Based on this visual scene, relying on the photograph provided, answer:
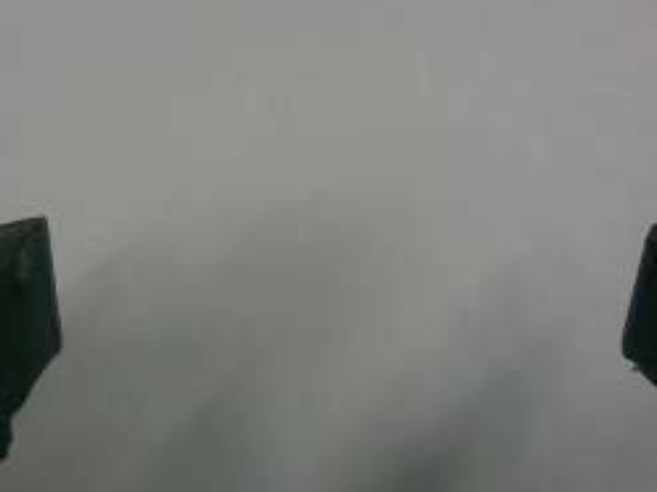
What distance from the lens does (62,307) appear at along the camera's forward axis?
5.32 inches

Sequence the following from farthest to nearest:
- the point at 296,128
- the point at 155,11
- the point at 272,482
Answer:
the point at 155,11 > the point at 296,128 > the point at 272,482

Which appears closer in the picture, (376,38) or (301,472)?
(301,472)

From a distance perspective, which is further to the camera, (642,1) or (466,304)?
(642,1)

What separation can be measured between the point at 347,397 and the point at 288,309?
25 mm

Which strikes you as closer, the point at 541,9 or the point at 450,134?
the point at 450,134

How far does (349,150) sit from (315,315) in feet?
0.171

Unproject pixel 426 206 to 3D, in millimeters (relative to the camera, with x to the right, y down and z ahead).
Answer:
(26, -11, 159)

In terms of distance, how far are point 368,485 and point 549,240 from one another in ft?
0.259

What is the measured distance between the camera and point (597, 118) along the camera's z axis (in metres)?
0.180

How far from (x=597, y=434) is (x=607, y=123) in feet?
0.311

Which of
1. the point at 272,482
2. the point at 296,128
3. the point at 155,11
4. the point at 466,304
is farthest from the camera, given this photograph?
the point at 155,11

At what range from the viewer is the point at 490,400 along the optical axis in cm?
13.4

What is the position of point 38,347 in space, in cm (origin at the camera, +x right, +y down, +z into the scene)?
(-4.2, 1.5, 8.1)

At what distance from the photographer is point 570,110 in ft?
0.592

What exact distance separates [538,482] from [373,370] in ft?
0.133

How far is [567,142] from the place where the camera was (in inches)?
6.85

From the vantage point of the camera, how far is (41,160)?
0.155m

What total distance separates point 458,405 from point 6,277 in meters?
0.098

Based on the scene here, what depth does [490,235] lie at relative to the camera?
15.6cm

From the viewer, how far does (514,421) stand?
0.132m

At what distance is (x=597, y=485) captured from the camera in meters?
0.127

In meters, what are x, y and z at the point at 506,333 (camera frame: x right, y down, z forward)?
(0.042, 0.021, 0.142)
